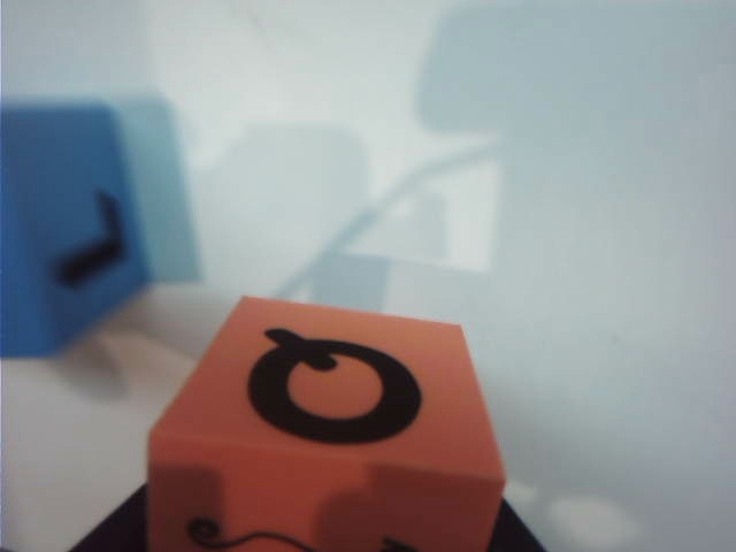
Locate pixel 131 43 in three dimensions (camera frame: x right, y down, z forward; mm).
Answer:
(-62, -59, 134)

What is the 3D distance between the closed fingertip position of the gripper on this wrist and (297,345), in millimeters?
25

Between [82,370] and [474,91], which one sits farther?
[82,370]

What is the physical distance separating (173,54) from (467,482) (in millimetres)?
123

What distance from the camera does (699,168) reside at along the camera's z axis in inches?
5.41

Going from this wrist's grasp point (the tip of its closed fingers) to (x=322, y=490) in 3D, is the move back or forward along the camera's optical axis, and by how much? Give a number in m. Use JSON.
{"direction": "back", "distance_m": 0.025}

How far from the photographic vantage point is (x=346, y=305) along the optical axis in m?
0.16

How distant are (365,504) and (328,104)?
0.10 meters

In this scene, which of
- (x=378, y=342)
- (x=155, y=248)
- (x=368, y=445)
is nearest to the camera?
(x=368, y=445)

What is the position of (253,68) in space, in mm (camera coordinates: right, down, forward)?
(-31, -53, 135)

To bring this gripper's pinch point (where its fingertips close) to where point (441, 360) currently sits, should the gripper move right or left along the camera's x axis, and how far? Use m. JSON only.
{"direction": "right", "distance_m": 0.021}

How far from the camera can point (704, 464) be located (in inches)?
6.64

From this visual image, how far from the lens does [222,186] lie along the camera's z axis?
5.77 inches

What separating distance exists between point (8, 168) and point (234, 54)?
0.193 feet

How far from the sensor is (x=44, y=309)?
111mm

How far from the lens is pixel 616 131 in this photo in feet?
0.44

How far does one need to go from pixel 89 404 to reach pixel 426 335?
128mm

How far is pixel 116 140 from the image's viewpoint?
142 millimetres

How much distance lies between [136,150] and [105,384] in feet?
0.26

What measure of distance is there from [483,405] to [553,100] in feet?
0.28

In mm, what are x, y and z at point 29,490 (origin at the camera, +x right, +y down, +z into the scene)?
(-124, 77, 187)

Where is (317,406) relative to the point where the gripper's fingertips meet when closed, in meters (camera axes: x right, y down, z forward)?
(0.000, -0.017, -0.017)

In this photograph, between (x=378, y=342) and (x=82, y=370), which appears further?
(x=82, y=370)

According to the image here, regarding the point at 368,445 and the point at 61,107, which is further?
the point at 61,107

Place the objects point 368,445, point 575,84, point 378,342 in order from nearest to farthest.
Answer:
point 368,445, point 378,342, point 575,84

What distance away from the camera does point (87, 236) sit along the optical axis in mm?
127

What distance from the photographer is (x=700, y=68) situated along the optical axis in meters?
0.13
